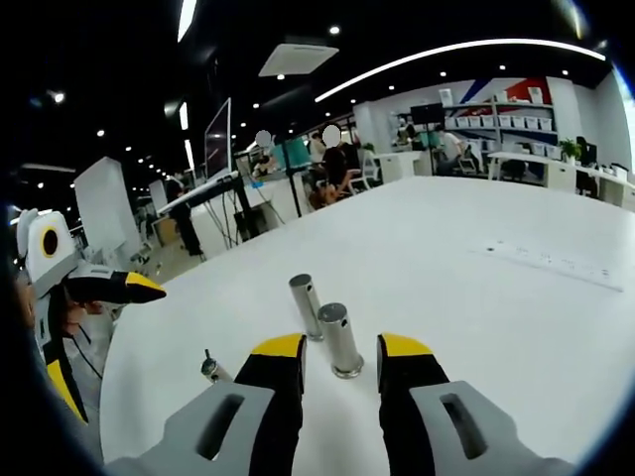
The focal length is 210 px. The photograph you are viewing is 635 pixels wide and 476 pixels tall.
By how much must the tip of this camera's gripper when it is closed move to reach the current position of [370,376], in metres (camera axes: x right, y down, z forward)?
(0.026, 0.041, 0.011)

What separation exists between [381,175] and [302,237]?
10.491ft

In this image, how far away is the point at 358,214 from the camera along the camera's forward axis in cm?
51.2

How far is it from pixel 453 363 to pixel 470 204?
43.1cm

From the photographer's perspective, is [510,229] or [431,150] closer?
[510,229]

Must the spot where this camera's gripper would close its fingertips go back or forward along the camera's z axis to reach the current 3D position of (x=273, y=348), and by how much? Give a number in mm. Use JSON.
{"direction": "back", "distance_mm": 35}

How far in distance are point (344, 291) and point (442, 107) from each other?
384.8 centimetres

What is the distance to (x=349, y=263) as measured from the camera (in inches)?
12.01

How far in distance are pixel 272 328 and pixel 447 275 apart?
212mm

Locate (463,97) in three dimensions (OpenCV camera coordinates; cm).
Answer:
(313.8, -341.6, 333.0)

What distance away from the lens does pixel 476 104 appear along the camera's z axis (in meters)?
3.043

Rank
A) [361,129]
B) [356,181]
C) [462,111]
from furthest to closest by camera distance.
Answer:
[361,129] > [462,111] > [356,181]

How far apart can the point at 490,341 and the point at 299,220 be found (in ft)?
1.694

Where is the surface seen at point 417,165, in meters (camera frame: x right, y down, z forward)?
(1.517, -1.356, 3.310)

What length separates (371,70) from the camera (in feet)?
10.670

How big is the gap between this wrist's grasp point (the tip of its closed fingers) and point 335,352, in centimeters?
1.7

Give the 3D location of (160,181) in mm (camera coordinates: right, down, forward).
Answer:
(-4000, -1415, 3580)

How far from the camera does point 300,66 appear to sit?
2498 mm

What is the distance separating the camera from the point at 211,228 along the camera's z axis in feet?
5.559

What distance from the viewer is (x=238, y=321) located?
22.5 centimetres

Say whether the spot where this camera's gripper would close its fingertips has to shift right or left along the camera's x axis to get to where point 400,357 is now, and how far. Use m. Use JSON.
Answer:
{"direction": "right", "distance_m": 0.028}

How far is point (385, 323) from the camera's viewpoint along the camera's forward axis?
7.26 inches

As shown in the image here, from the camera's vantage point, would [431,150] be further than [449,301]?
Yes

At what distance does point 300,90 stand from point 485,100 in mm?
4466

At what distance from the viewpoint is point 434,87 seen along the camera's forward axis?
3661 mm

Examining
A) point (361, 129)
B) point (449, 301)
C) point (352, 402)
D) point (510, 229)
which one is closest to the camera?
point (352, 402)
